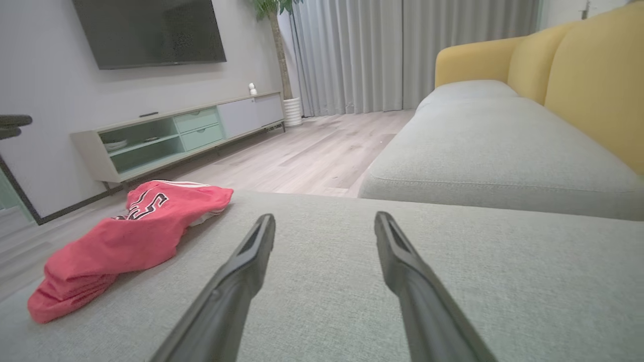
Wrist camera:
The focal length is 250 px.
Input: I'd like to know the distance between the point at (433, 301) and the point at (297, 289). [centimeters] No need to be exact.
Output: I get 20 centimeters.
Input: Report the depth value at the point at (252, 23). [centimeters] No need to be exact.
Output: Close to 306 centimeters.
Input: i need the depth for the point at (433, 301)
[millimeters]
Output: It's roughly 66 millimeters from the lens.
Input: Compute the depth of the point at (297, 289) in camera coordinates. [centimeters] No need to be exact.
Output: Roughly 25 centimeters.
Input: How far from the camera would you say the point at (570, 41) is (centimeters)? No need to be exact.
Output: Depth: 93 centimeters.
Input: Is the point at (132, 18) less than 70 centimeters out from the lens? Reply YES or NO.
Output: NO
